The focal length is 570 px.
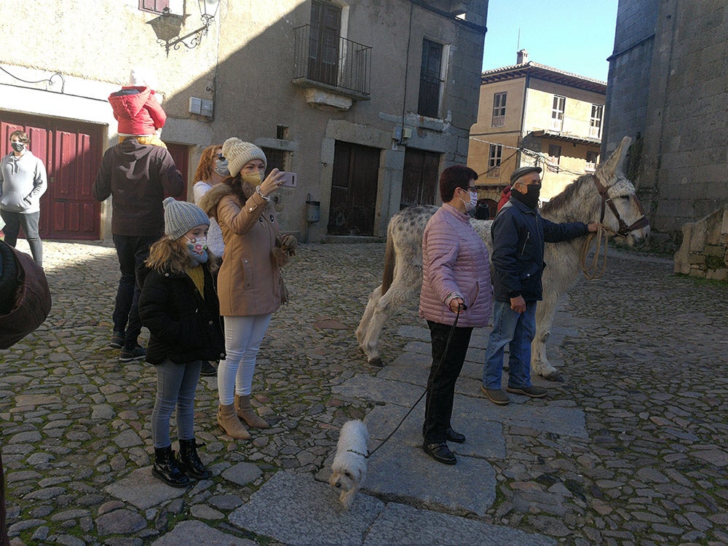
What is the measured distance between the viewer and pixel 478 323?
11.0 ft

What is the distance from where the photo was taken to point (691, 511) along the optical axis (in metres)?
2.89

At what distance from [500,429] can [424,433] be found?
2.25 feet

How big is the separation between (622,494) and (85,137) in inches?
466

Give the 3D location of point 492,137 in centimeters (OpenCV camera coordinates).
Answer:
(807, -848, 3559)

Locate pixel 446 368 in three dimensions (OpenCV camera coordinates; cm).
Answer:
(49, 56, 333)

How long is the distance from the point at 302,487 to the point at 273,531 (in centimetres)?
41

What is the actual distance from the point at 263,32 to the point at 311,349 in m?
10.6

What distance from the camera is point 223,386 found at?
3.34m

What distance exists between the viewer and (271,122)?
1414cm

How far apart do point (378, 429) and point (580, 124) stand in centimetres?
3691

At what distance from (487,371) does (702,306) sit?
19.4ft

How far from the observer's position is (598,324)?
7262 mm

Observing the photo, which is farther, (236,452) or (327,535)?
(236,452)

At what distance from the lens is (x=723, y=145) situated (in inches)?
556

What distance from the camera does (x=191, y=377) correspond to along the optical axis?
291cm

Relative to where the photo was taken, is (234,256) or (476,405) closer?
(234,256)

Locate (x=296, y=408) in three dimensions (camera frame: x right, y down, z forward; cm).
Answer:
(-46, 93, 389)

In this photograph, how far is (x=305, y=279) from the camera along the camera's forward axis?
9.27 metres

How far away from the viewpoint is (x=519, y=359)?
443 centimetres

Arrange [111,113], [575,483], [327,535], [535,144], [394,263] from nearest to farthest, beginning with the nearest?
[327,535] < [575,483] < [394,263] < [111,113] < [535,144]

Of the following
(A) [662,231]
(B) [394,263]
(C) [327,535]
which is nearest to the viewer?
(C) [327,535]

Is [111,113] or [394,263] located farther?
[111,113]
